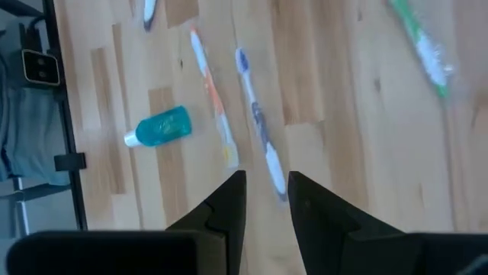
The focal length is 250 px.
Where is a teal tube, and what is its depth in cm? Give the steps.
Pixel: (158, 127)
Endpoints: (152, 117), (163, 144)
Size in pixels = sqrt((163 - 152)^2 + (144 - 117)^2) = 29 px
True size: about 3.8 cm
Depth = focal length * true size / size in pixels = 250 * 3.8 / 29 = 32.8 cm
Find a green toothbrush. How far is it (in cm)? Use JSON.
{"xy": [419, 46], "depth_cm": 24.6}
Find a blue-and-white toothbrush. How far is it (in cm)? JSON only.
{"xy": [259, 121], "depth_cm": 29.5}
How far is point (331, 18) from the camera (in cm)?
26.8
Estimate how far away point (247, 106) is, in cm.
29.9
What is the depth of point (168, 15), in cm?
32.0
